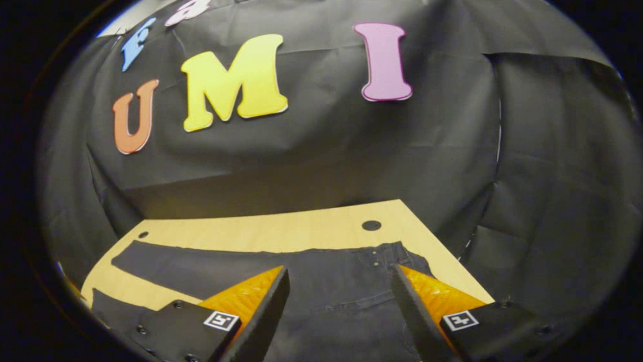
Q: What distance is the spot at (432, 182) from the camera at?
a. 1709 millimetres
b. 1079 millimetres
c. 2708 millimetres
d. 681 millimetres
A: d. 681 millimetres
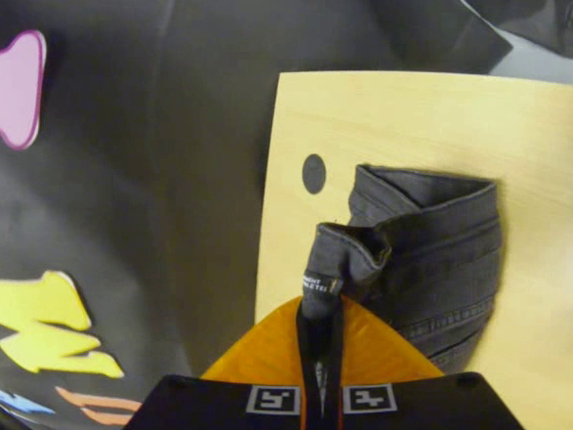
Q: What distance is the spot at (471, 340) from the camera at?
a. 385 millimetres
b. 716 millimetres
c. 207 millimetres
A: c. 207 millimetres
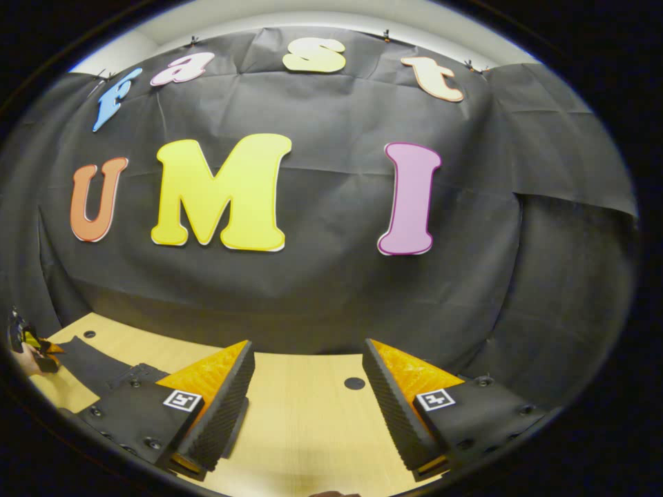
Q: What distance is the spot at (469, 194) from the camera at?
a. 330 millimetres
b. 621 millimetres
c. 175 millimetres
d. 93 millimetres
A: b. 621 millimetres
